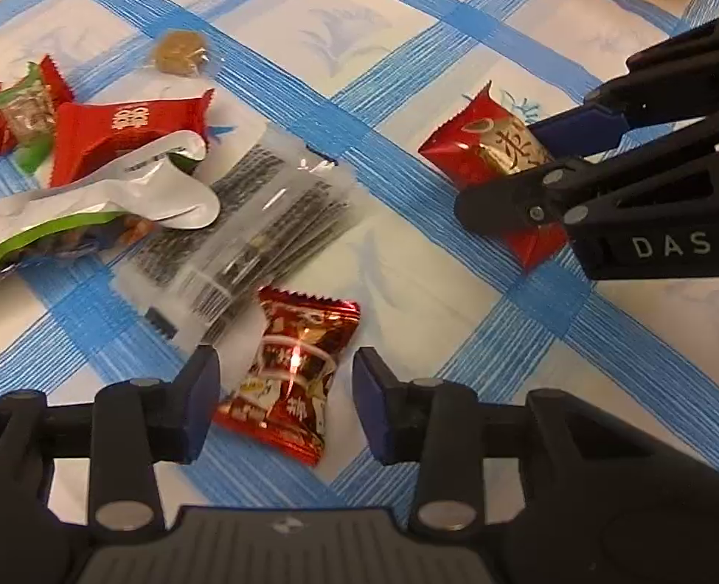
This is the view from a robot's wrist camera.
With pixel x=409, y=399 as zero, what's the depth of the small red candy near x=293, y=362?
5.8 cm
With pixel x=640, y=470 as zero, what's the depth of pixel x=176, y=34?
16.1 cm
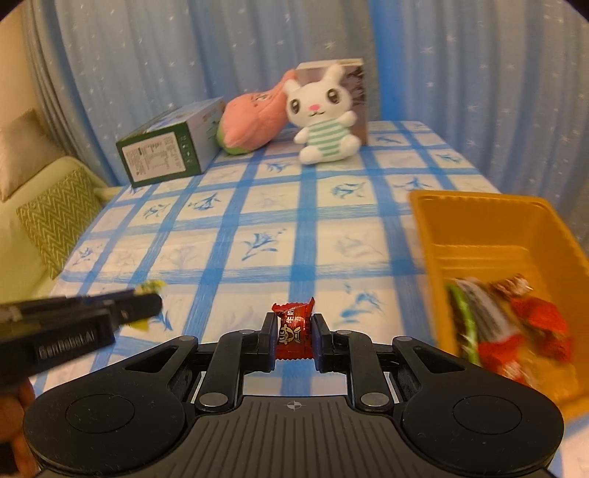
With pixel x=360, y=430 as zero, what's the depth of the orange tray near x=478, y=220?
23.5 cm
